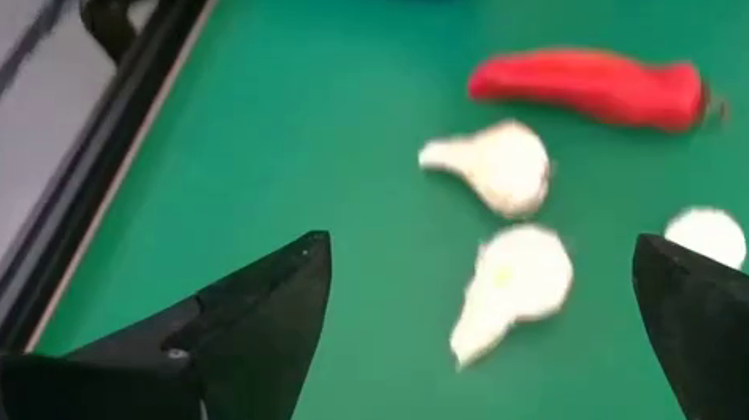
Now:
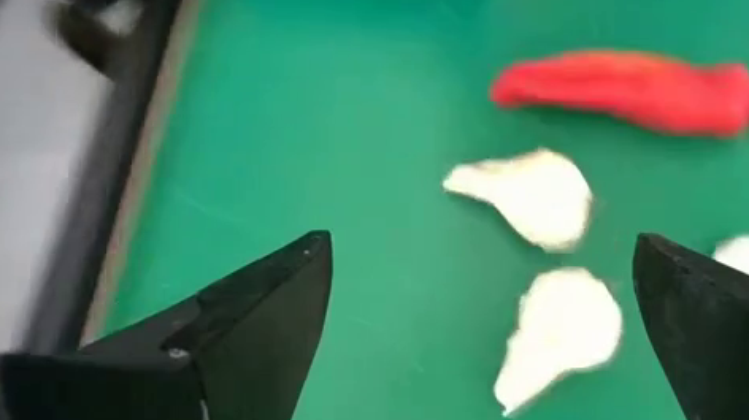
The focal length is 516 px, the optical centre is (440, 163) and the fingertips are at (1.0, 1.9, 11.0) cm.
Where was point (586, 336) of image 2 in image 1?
[537, 282]
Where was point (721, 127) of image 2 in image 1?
[672, 119]
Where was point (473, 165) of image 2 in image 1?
[446, 138]
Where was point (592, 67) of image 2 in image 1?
[558, 62]
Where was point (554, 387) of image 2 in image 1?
[506, 335]
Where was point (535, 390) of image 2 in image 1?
[488, 339]
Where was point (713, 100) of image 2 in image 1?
[665, 95]
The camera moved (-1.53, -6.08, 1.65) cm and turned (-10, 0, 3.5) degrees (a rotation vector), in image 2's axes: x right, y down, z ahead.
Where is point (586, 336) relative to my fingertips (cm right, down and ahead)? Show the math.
Same point in image 1: (537, 282)
Lens distortion: small
Corrected for the turn = (537, 282) rotated by (10, 0, -3.5) degrees = (539, 184)
Disparity in y = 184 − 336 = -152 px
Pixels from centre = 184 − 163 = 21 px
Depth = (focal length × move down − pixels from centre × move ahead) ÷ disparity = (516 × (-6.08) − 21 × 1.65) ÷ (-152) = (-3137.28 − 34.65) ÷ (-152) = -3171.93 ÷ (-152) = 20.9 cm
Right of the camera = (x − centre x) × depth ÷ focal length = (586 − 440) × 20.9 ÷ 516 = 5.9 cm
Down from the camera = (y − centre y) × depth ÷ focal length = (336 − 163) × 20.9 ÷ 516 = 7.0 cm
Offset = (right, down, depth) − fingertips = (5.9, 7.0, 20.9) − (1.0, 1.9, 11.0) = (4.9, 5.1, 9.9) cm
Would the fingertips close on that exact spot? no
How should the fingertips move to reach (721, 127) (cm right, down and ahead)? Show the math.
Same point in image 1: (672, 119)
Lens distortion: small
Corrected for the turn = (672, 119) rotated by (10, 0, -3.5) degrees = (674, 11)
Disparity in y = 11 − 127 = -116 px
Pixels from centre = 11 − 163 = -152 px
Depth = (focal length × move down − pixels from centre × move ahead) ÷ disparity = (516 × (-6.08) − (-152) × 1.65) ÷ (-116) = (-3137.28 − (-250.8)) ÷ (-116) = -2886.48 ÷ (-116) = 24.9 cm
Right of the camera = (x − centre x) × depth ÷ focal length = (721 − 440) × 24.9 ÷ 516 = 13.6 cm
Down from the camera = (y − centre y) × depth ÷ focal length = (127 − 163) × 24.9 ÷ 516 = -1.7 cm
Offset = (right, down, depth) − fingertips = (13.6, -1.7, 24.9) − (1.0, 1.9, 11.0) = (12.6, -3.6, 13.9) cm
Would the fingertips close on that exact spot? no
